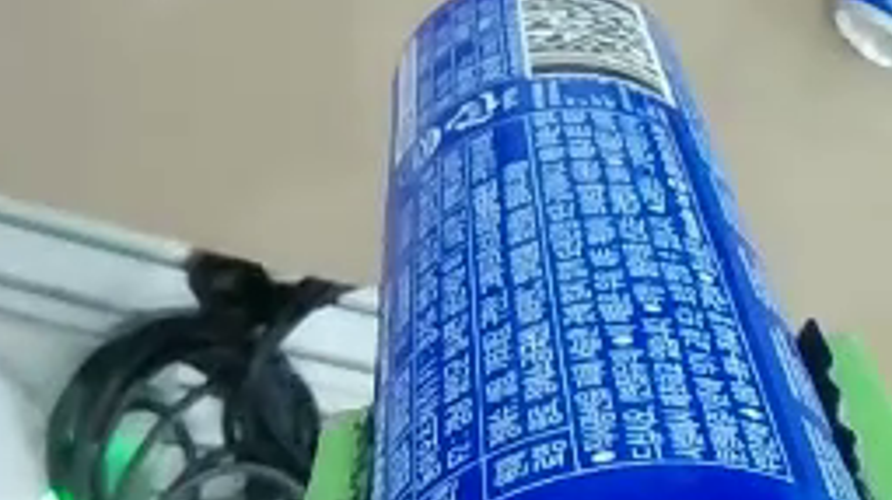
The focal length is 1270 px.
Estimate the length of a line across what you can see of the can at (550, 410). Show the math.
Actual size ≈ 4.4 cm
Edges: (376, 410), (823, 410)
Size in pixels = 823 - 376 = 447 px
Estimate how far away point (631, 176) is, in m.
0.14
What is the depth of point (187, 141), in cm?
45.4
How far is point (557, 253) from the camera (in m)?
0.13
